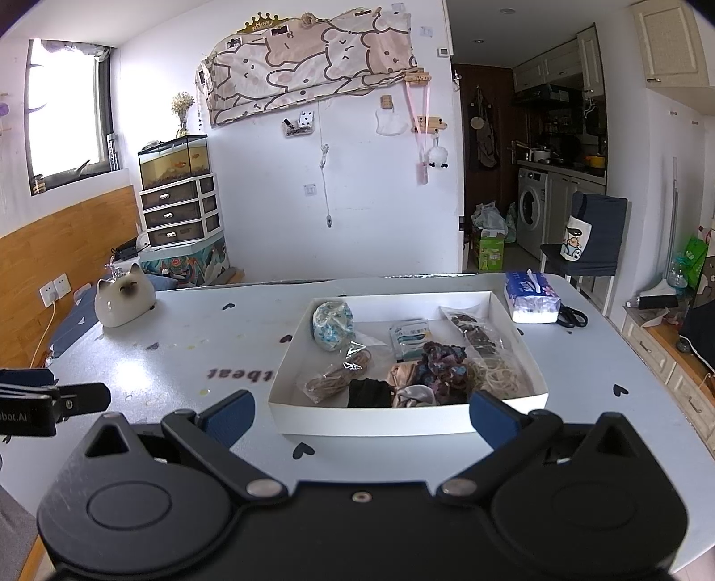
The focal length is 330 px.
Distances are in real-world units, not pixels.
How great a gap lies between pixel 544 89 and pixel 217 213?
282.8cm

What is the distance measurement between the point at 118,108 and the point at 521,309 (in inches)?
83.47

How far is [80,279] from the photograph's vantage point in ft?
3.599

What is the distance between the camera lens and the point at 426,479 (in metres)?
0.306

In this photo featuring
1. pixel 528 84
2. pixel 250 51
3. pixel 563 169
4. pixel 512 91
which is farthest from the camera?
pixel 512 91

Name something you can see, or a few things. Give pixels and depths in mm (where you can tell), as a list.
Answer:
- black scrunchie (370,393): 397 mm
- bagged tan cord (335,380)
- white box (402,420): 341 mm
- dark floral scrunchie (440,367): 373 mm
- tissue pack (532,297): 524 mm
- flat blue-white packet (409,340): 513 mm

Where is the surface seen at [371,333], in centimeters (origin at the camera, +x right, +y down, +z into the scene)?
(0.9, 3.8, 56.0)

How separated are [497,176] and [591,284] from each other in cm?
178.8

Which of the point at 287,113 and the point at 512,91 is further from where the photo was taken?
the point at 512,91

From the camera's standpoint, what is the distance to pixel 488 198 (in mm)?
3258

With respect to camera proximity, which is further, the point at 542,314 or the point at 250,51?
the point at 250,51

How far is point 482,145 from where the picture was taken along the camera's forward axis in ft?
9.974

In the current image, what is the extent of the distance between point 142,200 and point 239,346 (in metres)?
1.235

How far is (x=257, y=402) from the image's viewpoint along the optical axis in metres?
0.431

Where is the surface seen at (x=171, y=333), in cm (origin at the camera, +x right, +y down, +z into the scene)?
(-40.9, 4.7, 61.5)

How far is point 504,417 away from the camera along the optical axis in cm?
9.4

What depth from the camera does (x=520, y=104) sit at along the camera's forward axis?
106.70 inches

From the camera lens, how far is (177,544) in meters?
0.036
